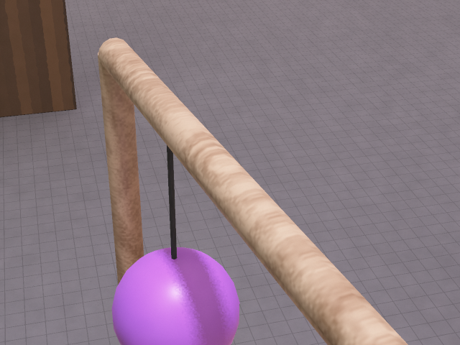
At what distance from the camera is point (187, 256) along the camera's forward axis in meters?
0.325

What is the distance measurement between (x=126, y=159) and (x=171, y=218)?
64 millimetres

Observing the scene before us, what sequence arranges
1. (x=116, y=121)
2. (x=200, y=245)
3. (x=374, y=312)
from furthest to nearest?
(x=200, y=245) → (x=116, y=121) → (x=374, y=312)

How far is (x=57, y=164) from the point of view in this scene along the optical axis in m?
2.389

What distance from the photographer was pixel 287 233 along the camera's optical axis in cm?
20.9

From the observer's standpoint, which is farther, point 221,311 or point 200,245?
point 200,245

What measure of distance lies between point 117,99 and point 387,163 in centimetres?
213.7

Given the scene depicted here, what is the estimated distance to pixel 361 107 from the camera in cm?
276.3

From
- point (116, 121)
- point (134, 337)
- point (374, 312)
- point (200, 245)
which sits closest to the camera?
point (374, 312)

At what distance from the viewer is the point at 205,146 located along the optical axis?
0.829 ft

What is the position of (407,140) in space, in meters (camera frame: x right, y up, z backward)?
(0.599, 0.108, -2.545)

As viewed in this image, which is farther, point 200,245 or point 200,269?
point 200,245

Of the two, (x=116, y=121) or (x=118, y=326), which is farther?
(x=116, y=121)

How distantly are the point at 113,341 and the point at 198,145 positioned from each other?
1.527 m

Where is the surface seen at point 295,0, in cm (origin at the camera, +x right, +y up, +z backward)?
(33.5, 87.7, -383.6)

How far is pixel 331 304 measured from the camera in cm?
18.6

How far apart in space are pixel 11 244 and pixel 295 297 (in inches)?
76.07

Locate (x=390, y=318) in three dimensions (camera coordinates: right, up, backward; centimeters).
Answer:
(38.0, -34.4, -178.1)

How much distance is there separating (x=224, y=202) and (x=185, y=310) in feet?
0.301

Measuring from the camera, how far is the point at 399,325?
1.757 m

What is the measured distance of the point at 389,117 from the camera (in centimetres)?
269.3

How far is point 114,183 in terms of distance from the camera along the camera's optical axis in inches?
14.59
